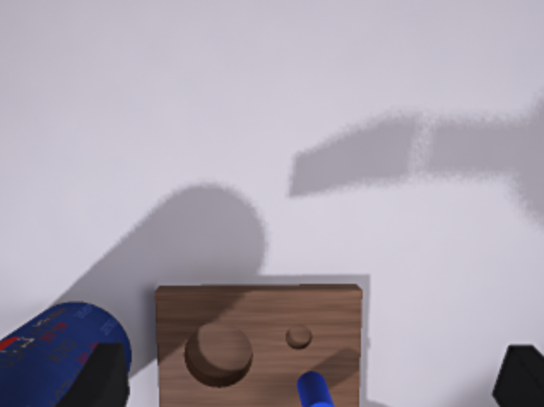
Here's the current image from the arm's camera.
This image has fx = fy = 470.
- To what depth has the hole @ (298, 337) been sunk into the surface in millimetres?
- 4 mm
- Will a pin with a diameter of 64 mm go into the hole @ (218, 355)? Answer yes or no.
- no
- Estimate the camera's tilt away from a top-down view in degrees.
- 5°
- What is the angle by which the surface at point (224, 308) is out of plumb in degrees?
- 90°
